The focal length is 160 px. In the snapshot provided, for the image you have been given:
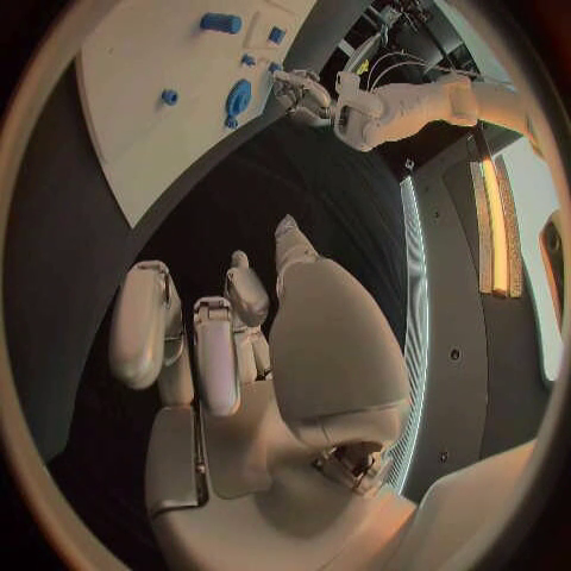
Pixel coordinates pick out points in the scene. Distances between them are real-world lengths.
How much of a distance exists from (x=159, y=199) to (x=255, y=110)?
28.1cm

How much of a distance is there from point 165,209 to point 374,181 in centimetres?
186.1

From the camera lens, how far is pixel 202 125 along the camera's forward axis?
0.192 meters

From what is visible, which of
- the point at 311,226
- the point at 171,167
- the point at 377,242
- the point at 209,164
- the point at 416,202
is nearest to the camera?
the point at 171,167

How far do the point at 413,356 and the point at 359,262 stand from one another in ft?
3.247

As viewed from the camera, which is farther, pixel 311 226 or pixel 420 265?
pixel 420 265

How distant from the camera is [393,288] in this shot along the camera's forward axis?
3.897 ft

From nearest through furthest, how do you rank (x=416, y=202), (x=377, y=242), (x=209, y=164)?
(x=209, y=164), (x=377, y=242), (x=416, y=202)

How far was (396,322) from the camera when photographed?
1150 mm

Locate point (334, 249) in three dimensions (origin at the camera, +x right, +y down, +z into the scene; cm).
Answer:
(30.4, -16.3, 87.4)

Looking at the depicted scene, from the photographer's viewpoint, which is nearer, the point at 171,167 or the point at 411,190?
the point at 171,167

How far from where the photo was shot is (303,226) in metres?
0.774

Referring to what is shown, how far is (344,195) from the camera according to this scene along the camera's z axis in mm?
1036

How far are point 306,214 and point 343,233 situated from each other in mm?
296

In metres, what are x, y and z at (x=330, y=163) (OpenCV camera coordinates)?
(0.364, -0.726, 1.035)

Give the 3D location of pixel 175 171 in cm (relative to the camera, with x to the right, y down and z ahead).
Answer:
(-17.8, -15.3, 21.0)

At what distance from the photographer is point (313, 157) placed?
37.02 inches

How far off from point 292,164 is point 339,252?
1.604 ft

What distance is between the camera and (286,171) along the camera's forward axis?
770mm

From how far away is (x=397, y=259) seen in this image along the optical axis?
1.339 meters

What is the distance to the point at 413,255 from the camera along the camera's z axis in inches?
58.92

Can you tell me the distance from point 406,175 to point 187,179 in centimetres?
315.8

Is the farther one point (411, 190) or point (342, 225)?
point (411, 190)
